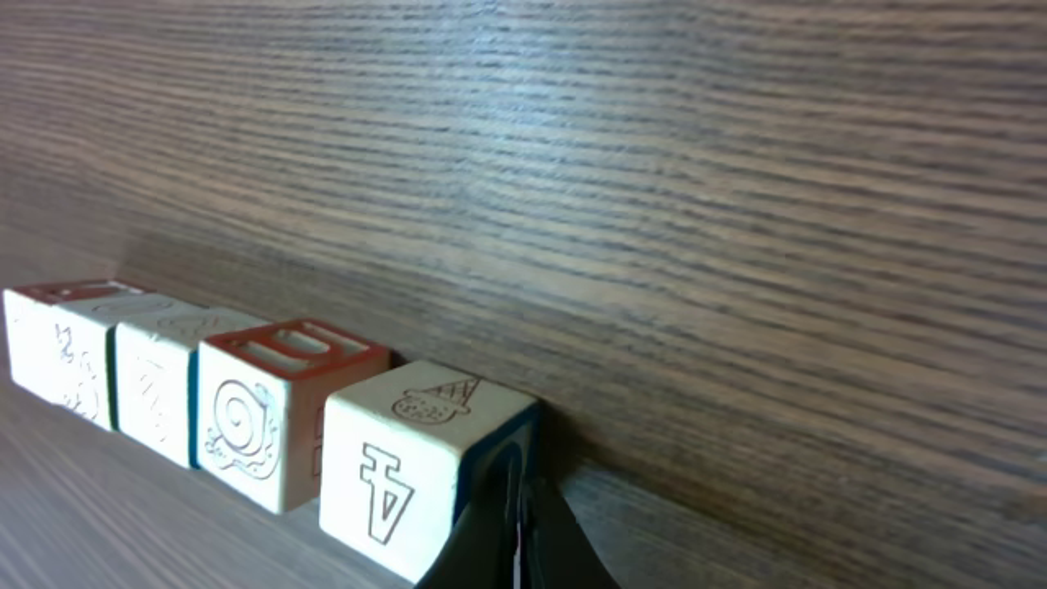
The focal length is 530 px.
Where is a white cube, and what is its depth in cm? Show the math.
Position in the image: (427, 422)
Edge pixels: (361, 551), (464, 374)
Size in pixels = √((464 - 361)² + (551 - 374)²) = 205 px
Actual size ≈ 3.8 cm
Distance = focal length · actual size / size in pixels = 530 · 3.8 / 205 = 9.8 cm
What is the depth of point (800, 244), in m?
0.084
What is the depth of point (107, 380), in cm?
13.4
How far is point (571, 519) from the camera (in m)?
0.071
